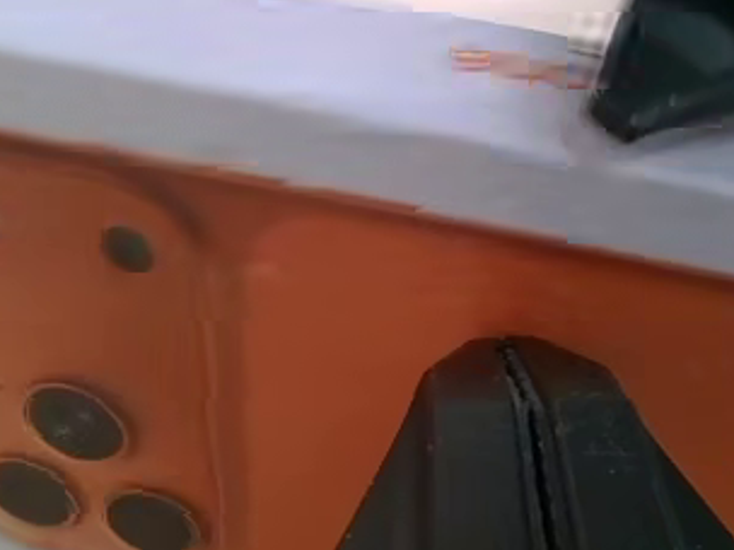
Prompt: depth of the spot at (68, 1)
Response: Roughly 4.2 inches.

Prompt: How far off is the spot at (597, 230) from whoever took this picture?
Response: Roughly 3.5 inches.

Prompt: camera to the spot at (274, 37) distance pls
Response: Roughly 4.1 inches.

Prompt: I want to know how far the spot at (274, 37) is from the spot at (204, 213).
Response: Roughly 0.8 inches.

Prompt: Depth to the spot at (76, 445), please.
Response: Roughly 5.1 inches.

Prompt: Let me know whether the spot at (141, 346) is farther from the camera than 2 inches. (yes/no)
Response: Yes.

